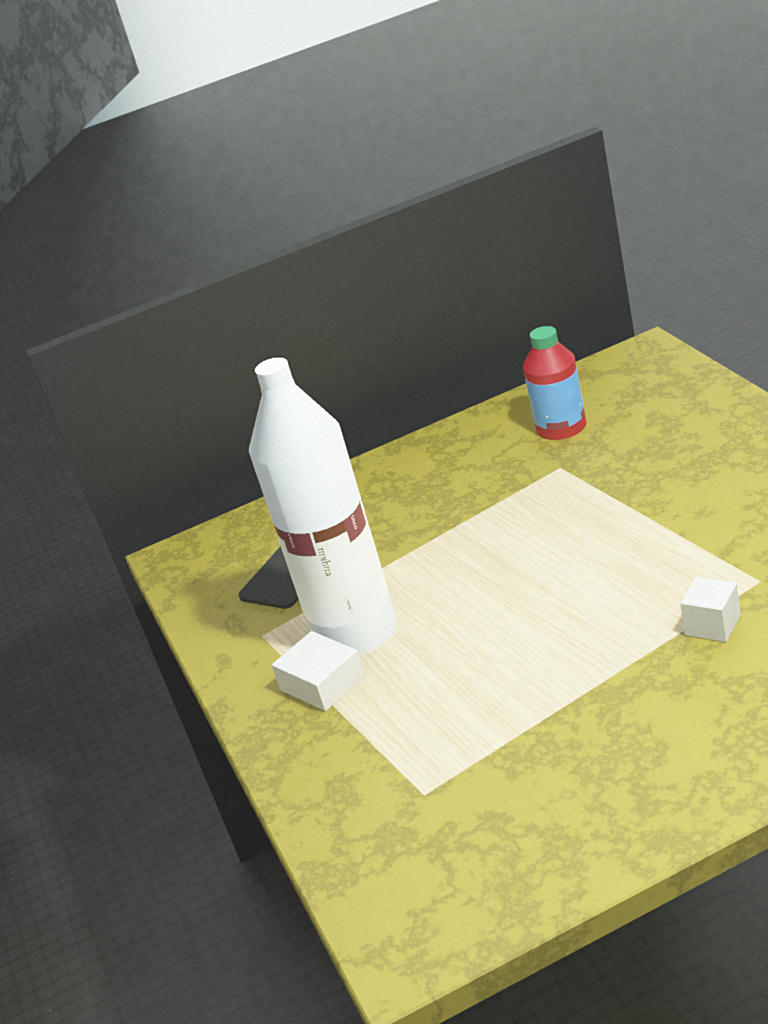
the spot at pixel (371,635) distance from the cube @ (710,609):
0.33 meters.
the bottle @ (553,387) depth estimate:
1.64 meters.
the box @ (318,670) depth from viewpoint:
1.37 meters.
